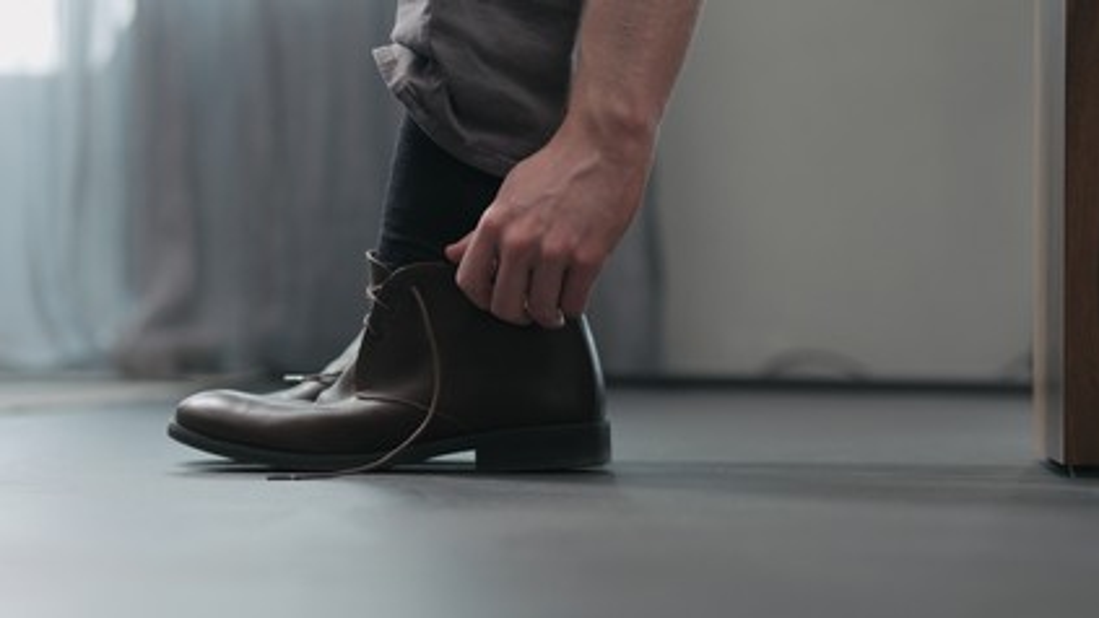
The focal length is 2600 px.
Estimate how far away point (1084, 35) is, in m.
1.813
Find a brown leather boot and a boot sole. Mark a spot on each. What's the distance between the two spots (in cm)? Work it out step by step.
Brown leather boot: at (424, 395), depth ≈ 176.6 cm
Boot sole: at (487, 453), depth ≈ 177.8 cm
Difference across the image ≈ 5.7 cm
Depth difference = 177.8 − 176.6 = 1.2 cm
Distance = √(difference across the image² + depth difference²) = √(5.7² + 1.2²) = 5.8 cm
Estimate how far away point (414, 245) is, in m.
1.774
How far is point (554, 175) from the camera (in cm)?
167.1
